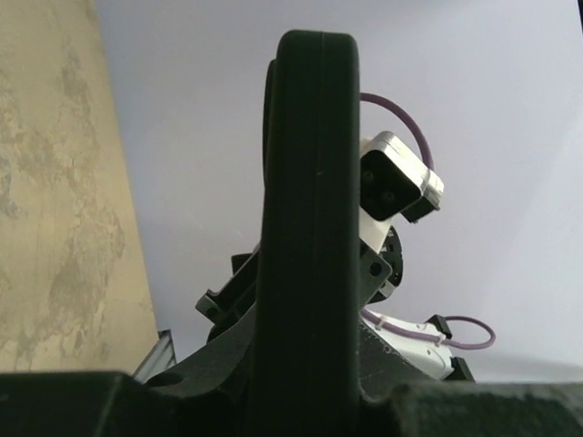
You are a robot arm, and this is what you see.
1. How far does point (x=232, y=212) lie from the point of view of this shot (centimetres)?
78.3
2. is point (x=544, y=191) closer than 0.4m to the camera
nope
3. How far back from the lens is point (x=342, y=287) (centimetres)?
6.0
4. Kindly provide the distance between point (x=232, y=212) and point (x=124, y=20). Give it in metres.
0.383
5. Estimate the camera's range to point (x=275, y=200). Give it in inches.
2.5
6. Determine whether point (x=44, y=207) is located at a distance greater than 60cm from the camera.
nope
